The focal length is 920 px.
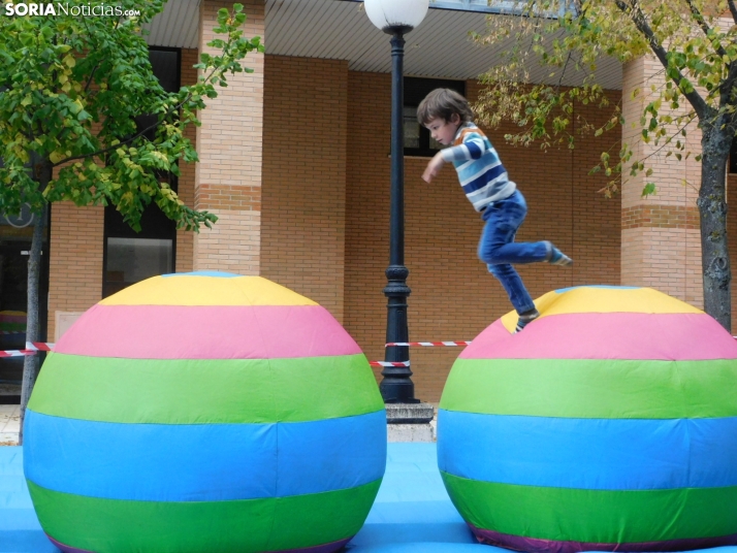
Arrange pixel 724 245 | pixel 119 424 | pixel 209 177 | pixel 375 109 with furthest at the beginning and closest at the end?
pixel 375 109, pixel 209 177, pixel 724 245, pixel 119 424

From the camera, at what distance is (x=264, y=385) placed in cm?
431

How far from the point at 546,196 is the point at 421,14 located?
8.25m

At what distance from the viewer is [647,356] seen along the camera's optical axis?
464cm

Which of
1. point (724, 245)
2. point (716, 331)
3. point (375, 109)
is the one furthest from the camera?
point (375, 109)

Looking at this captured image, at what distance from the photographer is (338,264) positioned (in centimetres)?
1678

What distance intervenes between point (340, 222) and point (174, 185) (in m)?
3.02

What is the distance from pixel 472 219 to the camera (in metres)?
18.1

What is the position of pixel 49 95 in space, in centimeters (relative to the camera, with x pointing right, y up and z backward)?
(-317, 180, -916)

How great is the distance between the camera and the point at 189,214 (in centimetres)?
1099

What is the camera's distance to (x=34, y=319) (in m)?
10.2

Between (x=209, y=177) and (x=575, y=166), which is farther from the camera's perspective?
(x=575, y=166)

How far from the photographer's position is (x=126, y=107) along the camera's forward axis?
10180mm

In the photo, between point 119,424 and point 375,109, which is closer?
point 119,424

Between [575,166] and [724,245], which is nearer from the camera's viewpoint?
[724,245]

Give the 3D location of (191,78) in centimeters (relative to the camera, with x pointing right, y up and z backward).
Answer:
(-311, 347, -1620)

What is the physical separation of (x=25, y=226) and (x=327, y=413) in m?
12.2

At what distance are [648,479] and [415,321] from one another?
13.2 meters

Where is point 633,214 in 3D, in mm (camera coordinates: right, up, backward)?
(4338, 1023, -15109)

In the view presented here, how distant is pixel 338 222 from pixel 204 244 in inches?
158

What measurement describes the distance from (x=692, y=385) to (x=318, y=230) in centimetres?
1239

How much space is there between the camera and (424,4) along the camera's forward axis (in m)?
10.7

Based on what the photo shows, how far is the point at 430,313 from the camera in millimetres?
17750
